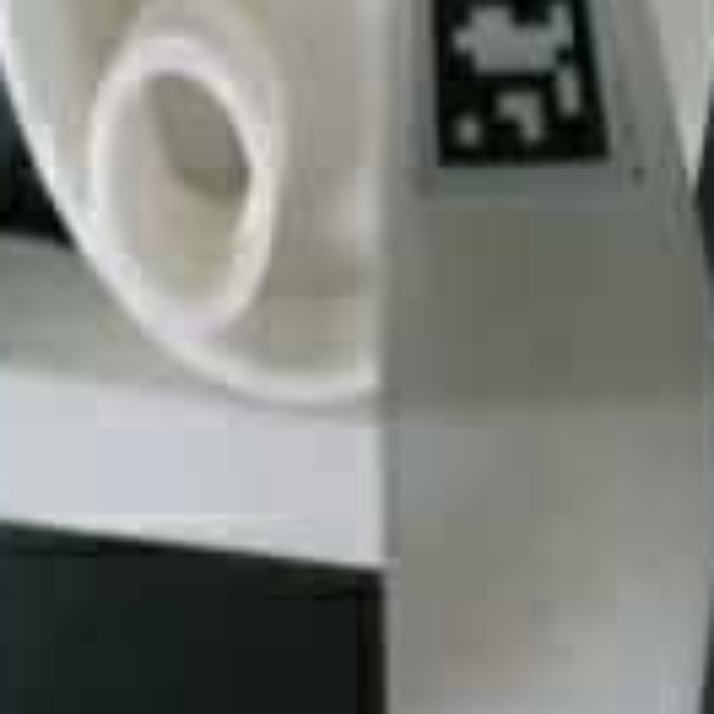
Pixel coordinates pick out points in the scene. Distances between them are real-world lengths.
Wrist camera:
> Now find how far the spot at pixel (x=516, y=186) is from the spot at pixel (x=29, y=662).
178 mm
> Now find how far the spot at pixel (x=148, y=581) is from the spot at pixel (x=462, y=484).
152 mm
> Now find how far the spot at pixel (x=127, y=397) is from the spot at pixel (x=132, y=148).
28 mm
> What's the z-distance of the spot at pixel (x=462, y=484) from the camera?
87 mm
